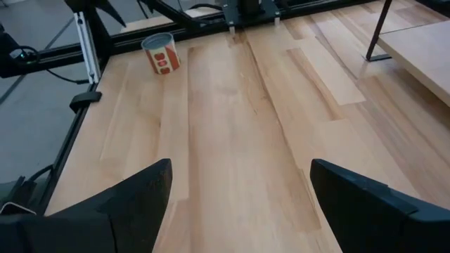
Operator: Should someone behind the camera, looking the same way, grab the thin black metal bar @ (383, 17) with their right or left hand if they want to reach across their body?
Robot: left
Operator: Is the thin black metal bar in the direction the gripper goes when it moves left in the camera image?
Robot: no
